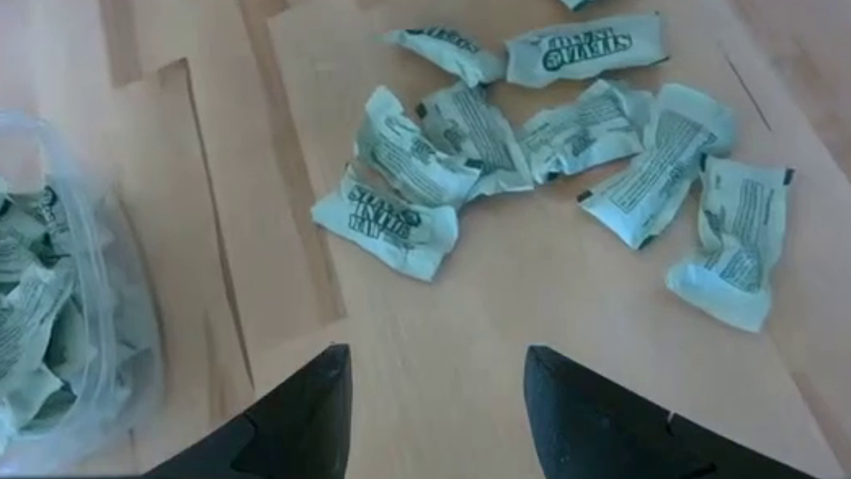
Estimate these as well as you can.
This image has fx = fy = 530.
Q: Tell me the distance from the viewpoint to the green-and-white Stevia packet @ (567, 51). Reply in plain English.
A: The range from the camera to the green-and-white Stevia packet @ (567, 51) is 20.2 centimetres.
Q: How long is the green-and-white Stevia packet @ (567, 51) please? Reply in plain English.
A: The maximum extent of the green-and-white Stevia packet @ (567, 51) is roughly 5.7 centimetres.
